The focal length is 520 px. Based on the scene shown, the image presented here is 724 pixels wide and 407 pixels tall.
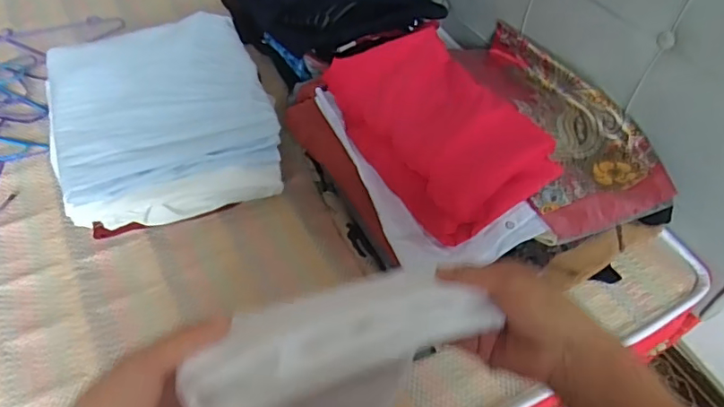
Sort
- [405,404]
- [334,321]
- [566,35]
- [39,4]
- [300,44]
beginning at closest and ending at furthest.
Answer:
[334,321] → [405,404] → [566,35] → [300,44] → [39,4]

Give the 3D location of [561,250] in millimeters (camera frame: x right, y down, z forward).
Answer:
(275, 65, 721)

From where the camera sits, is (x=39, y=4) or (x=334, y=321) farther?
(x=39, y=4)

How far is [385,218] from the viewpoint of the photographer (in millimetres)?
735

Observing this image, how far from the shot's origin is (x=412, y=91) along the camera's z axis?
0.808 metres

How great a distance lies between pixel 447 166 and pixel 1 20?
1068mm

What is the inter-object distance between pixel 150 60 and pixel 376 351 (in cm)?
65.9

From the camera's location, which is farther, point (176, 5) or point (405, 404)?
point (176, 5)

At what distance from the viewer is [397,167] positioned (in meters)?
0.730

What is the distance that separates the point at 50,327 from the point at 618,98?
88.2 centimetres

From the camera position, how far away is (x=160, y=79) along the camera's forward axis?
2.606ft

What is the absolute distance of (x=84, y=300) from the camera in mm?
731

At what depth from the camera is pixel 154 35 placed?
2.724ft

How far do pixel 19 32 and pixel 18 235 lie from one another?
21.89 inches

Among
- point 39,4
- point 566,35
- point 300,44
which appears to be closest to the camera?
point 566,35

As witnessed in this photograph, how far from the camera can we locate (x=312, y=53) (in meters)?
1.045

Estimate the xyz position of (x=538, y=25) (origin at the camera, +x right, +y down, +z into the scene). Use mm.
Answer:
(302, -305, 895)

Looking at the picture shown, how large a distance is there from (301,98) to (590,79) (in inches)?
18.57

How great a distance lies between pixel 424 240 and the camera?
0.709m

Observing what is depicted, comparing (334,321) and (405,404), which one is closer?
(334,321)

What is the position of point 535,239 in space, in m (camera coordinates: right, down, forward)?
(0.228, 0.048, 0.687)

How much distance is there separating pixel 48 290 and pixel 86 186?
0.520 feet

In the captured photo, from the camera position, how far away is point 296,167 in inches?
35.04
